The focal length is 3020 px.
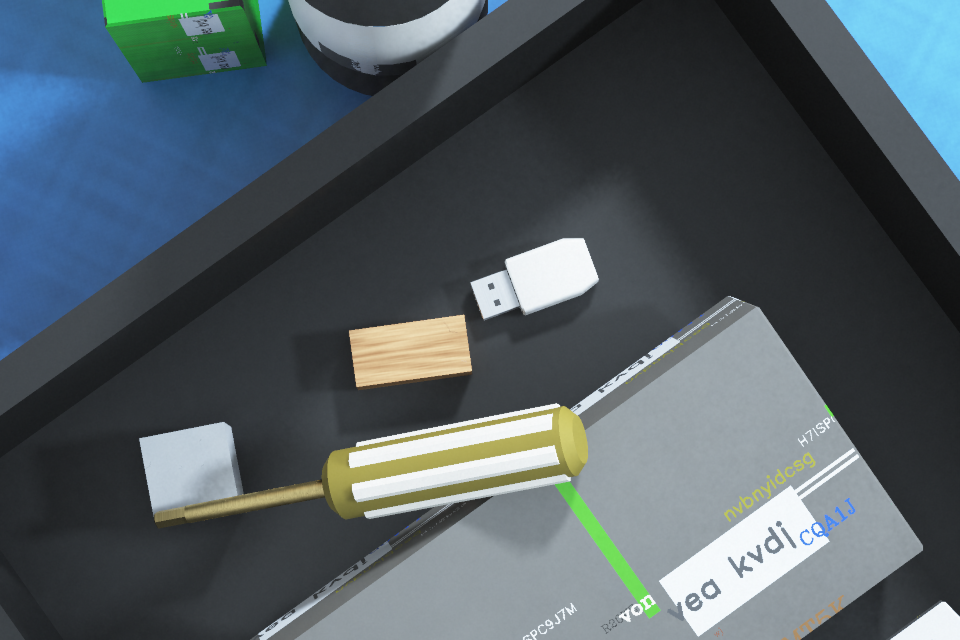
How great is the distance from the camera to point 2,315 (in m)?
0.923

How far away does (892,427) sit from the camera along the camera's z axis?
91.5cm

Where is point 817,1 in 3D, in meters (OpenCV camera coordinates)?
(0.096, -0.090, 0.855)

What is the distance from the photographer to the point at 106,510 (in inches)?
35.98

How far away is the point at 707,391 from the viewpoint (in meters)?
0.862

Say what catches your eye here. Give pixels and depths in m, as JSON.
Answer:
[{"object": "screwdriver", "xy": [427, 468], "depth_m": 0.850}, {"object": "block", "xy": [410, 352], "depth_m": 0.904}]

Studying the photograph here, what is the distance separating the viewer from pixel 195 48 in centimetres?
88.6

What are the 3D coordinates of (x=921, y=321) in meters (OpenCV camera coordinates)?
(0.134, 0.000, 0.918)

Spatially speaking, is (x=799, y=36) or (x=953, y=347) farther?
(x=953, y=347)

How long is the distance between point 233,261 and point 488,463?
9.6cm

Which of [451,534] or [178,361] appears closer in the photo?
[451,534]

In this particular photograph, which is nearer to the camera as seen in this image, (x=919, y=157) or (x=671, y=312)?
(x=919, y=157)

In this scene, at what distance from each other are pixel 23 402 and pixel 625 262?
191mm

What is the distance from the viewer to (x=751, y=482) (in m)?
0.866

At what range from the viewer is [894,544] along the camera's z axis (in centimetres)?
87.3

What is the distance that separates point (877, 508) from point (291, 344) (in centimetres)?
18.5

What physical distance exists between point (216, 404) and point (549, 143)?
129mm

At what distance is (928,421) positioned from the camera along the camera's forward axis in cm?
91.6
